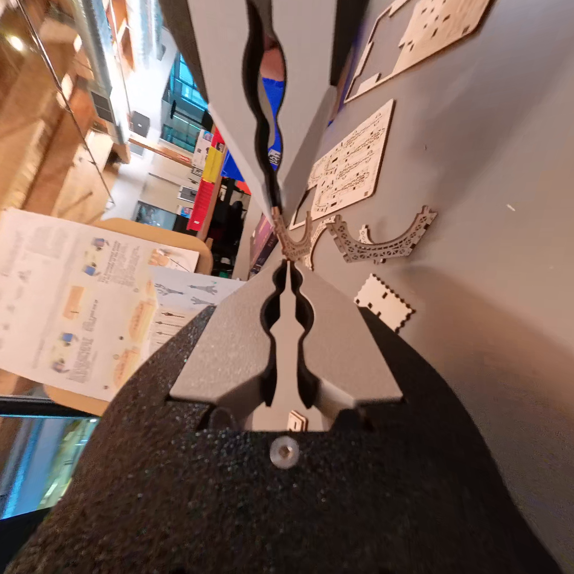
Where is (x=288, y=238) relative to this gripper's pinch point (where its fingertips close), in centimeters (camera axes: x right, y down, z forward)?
(0.1, -1.3, -1.7)

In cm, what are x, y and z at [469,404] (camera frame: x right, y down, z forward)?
(8.1, 5.3, 10.8)

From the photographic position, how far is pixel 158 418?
2.35 inches

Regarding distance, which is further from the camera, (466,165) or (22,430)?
(22,430)

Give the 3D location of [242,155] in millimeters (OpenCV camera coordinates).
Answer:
(-22, -65, 118)

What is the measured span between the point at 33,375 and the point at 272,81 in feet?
2.011

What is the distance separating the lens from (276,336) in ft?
0.994

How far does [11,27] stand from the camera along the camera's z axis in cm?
290.9

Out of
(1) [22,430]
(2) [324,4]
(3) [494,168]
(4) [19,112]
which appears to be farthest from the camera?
(1) [22,430]

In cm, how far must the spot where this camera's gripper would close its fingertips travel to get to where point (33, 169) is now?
611.3

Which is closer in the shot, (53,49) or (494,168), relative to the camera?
(494,168)

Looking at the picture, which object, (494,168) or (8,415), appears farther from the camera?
(8,415)

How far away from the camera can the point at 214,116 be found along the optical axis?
0.116m

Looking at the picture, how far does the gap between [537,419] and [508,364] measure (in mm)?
20

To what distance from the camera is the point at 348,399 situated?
64 millimetres

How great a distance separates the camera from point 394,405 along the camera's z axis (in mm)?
63

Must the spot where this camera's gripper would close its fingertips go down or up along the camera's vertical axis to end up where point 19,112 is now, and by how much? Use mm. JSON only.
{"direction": "up", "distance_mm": 2346}

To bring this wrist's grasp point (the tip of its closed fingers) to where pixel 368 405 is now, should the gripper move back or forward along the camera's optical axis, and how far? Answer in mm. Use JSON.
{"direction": "back", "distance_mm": 90}

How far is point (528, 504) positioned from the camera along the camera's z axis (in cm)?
8.5

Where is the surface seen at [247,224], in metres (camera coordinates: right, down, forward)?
(-0.106, -0.165, 0.640)

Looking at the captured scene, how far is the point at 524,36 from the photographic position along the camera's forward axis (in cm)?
12.7

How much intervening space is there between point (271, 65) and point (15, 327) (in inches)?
23.69

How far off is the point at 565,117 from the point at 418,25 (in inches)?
7.09

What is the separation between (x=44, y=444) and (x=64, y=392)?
6827 millimetres

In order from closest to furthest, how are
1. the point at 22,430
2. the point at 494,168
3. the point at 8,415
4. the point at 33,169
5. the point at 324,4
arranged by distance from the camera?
the point at 324,4
the point at 494,168
the point at 8,415
the point at 33,169
the point at 22,430

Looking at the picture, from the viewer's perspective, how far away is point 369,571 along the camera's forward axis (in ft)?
0.120

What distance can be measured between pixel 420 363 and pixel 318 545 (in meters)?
0.053
